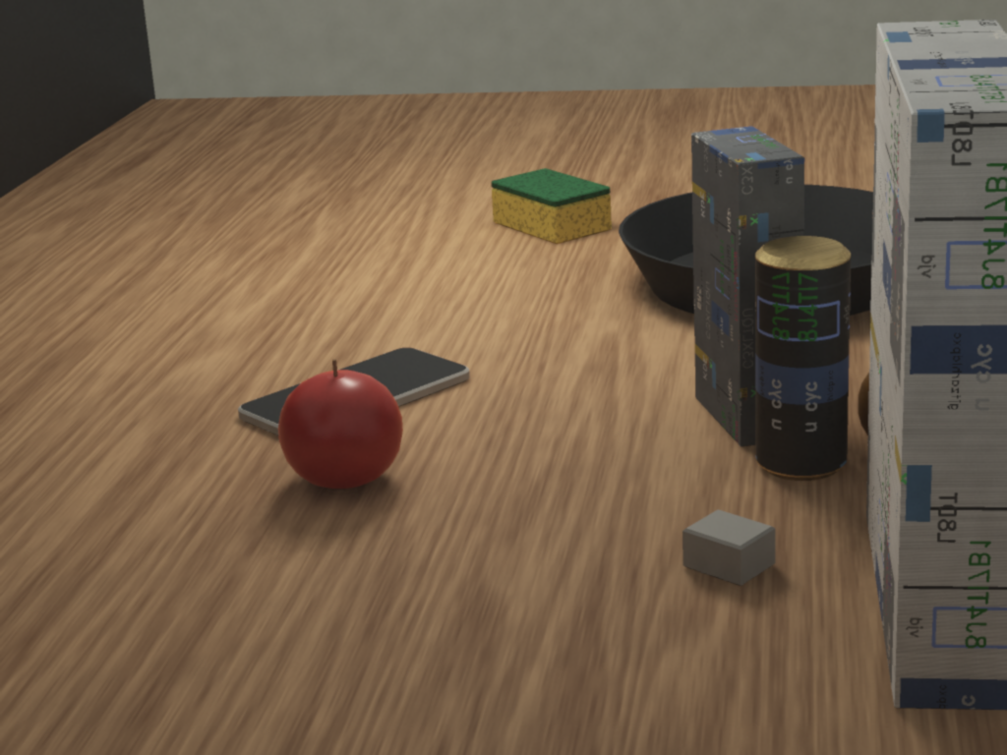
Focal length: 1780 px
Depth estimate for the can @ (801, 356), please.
100 centimeters
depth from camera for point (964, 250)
72 centimeters
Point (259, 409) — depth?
116 centimeters
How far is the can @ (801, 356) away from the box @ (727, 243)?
9 centimeters
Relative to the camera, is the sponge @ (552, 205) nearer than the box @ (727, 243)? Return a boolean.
False
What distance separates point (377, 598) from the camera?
92 centimeters
